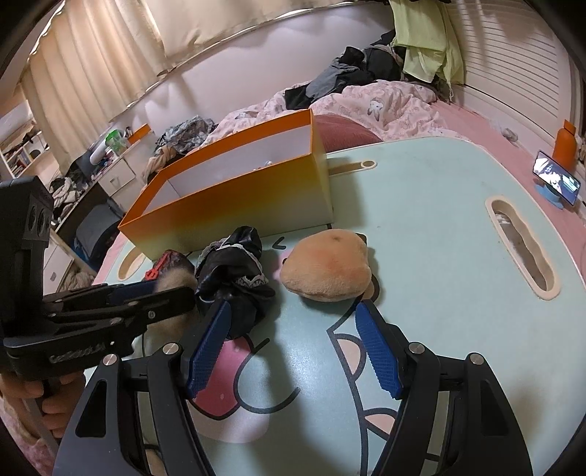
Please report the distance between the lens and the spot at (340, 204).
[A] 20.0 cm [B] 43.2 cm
A
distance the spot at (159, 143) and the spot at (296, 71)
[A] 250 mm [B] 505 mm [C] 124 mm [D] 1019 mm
D
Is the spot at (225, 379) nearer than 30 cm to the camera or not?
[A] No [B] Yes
B
